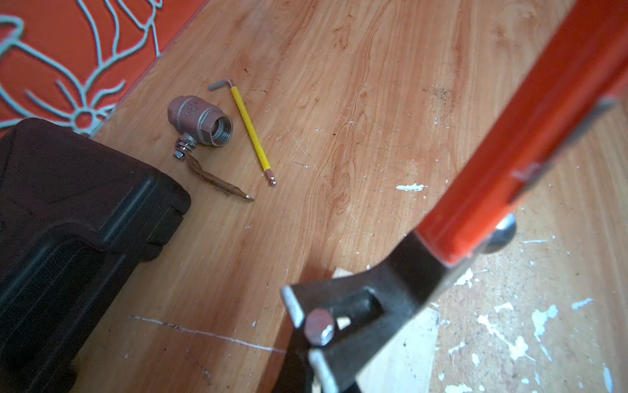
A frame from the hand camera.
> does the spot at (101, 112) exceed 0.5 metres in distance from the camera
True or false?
False.
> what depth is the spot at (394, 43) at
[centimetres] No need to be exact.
Roughly 33 centimetres.
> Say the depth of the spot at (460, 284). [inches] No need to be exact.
Roughly 8 inches.
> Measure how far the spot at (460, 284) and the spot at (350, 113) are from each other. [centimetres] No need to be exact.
Roughly 21 centimetres.
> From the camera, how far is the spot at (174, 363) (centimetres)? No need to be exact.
Roughly 19 centimetres.
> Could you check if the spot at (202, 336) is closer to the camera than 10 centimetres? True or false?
False.
